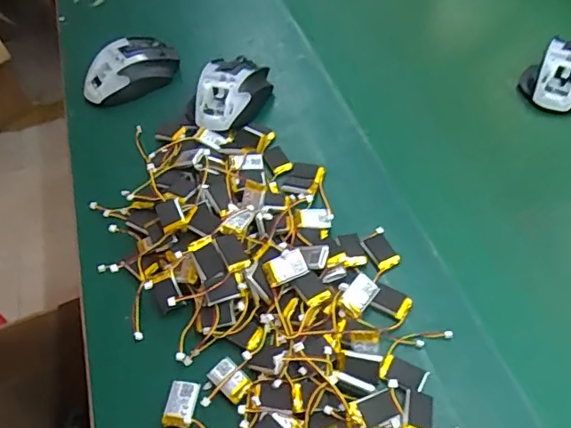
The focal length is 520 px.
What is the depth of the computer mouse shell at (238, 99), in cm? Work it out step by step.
Edges: (195, 93), (272, 93)
Real span: about 8.4 cm
Apparent span = 272 - 195 = 77 px
Distance = focal length * real span / apparent span = 520 * 8.4 / 77 = 56.7 cm
